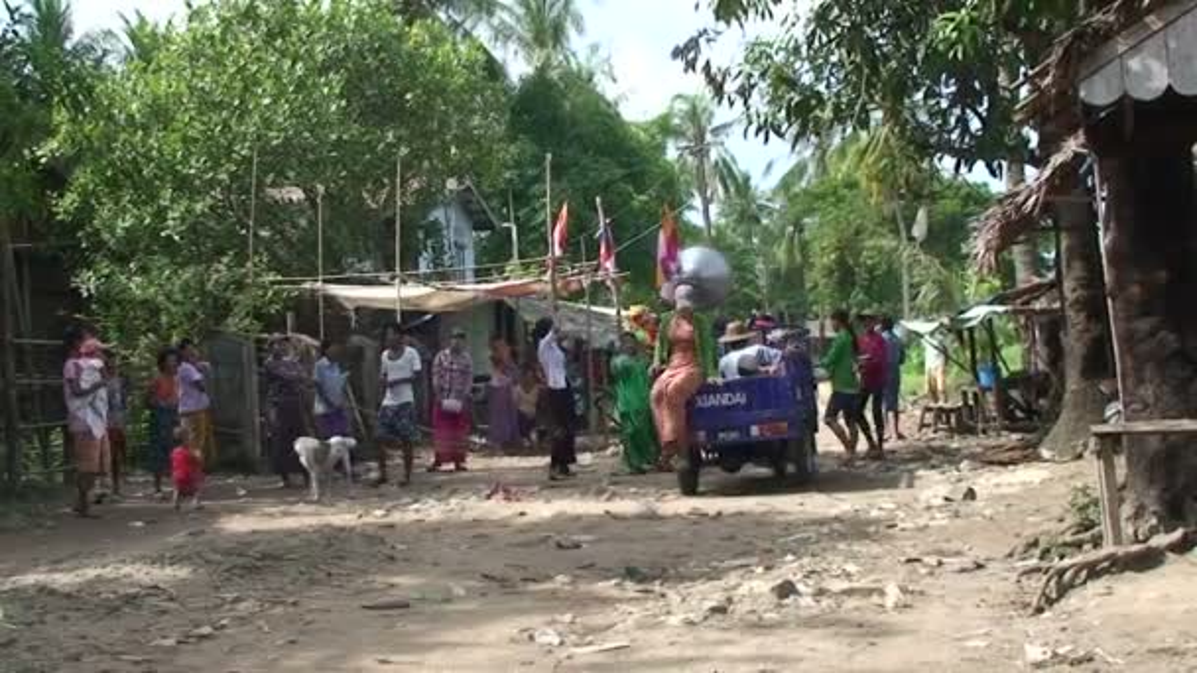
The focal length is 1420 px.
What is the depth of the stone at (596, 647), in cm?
617.2
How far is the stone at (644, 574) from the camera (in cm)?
806.2
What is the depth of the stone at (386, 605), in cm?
742.8
